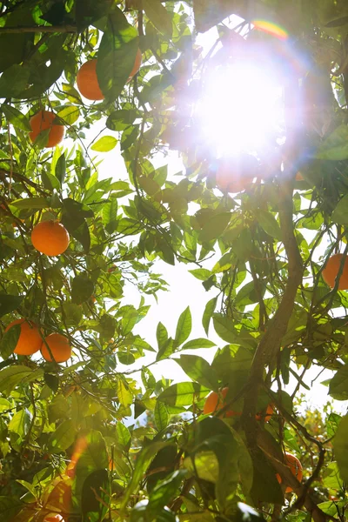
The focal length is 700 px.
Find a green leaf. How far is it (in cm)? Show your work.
Position in the image: (117, 54)
Edges: (110, 98), (120, 10)
Apparent size = √((120 − 110)² + (98 − 10)²) = 89 px
Physical size ≈ 11.0 cm
Depth = focal length × physical size ÷ apparent size = 700 × 11.0 ÷ 89 = 86.5 cm
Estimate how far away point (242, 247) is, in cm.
117.4
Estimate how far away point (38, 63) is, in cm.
103.7
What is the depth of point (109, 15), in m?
0.868
